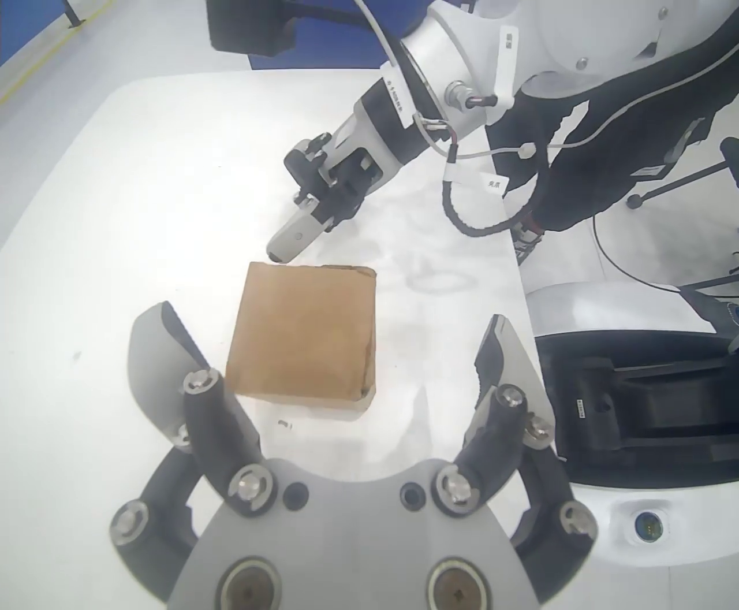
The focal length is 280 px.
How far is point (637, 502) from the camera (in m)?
0.433
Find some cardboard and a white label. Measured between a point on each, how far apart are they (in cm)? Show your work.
Cardboard: at (303, 335), depth: about 15.7 cm
White label: at (394, 79), depth: about 14.5 cm
Offset in the image plane: about 14.8 cm
Depth offset = 15.7 - 14.5 = 1.2 cm
Total distance = sqrt(offset in the image plane^2 + depth offset^2) = sqrt(14.8^2 + 1.2^2) = 14.8 cm
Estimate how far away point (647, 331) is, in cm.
55.6
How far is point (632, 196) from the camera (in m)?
1.155
